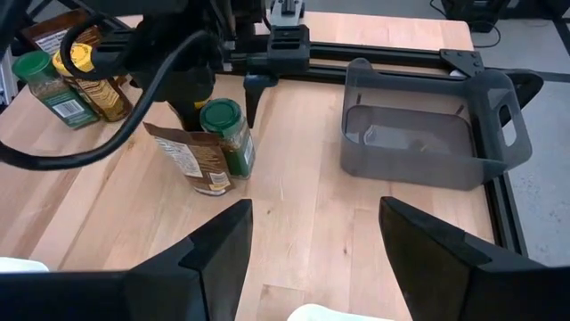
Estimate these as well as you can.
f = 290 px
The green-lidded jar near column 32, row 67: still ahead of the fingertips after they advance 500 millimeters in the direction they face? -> No.
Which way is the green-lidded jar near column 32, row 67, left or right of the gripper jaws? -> Left.
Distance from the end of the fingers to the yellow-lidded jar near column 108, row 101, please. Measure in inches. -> 16 inches.
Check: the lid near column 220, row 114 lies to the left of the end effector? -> Yes.
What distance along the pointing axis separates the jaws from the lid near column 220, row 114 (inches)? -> 8 inches.
